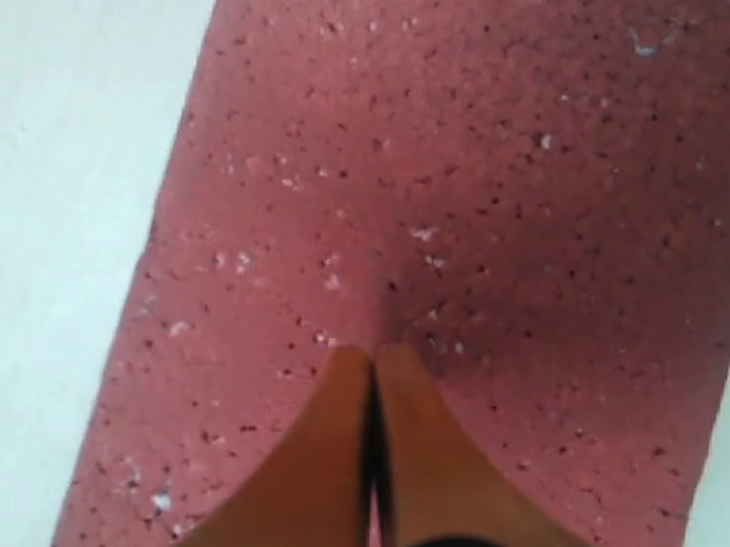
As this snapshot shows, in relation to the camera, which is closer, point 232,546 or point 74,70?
point 232,546

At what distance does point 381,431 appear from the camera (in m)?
0.096

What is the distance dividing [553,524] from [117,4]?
0.199 m

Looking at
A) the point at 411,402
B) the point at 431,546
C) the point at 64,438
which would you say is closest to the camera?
the point at 431,546

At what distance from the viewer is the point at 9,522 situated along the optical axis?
0.205 m

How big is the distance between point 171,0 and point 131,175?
0.054 metres

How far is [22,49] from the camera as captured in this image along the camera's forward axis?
213 mm

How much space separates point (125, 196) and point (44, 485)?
0.084m

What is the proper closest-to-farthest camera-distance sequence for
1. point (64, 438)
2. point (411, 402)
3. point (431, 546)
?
point (431, 546)
point (411, 402)
point (64, 438)

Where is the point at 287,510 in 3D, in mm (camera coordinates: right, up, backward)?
(-8, -24, -73)

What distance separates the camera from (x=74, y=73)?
0.210 metres

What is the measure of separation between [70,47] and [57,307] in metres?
0.079

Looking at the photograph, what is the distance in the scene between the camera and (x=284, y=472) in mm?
81

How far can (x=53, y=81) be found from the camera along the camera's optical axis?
21.1cm

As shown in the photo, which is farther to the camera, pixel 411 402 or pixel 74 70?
pixel 74 70

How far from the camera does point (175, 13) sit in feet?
0.676

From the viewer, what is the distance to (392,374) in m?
0.104

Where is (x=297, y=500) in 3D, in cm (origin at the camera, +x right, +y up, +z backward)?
(-0.7, -2.3, -7.4)

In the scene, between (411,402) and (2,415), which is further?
(2,415)

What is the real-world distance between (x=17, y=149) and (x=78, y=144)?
20 mm

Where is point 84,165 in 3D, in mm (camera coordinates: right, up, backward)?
(-84, 32, -208)

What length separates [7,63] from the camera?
0.214m
